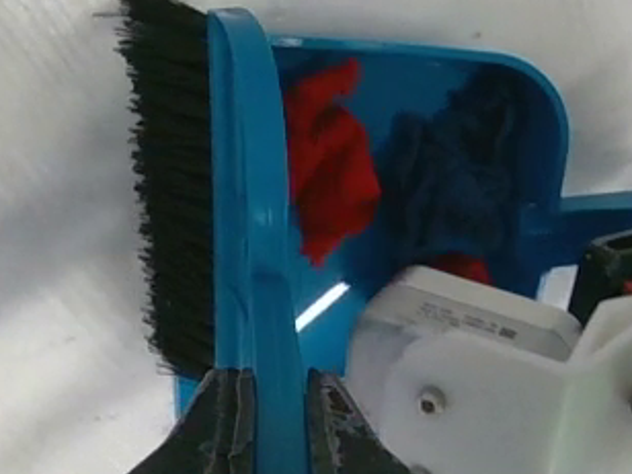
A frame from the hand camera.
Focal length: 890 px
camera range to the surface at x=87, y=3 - 0.211 meters
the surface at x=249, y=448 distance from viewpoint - 0.110 meters
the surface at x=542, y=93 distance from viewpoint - 0.262 meters
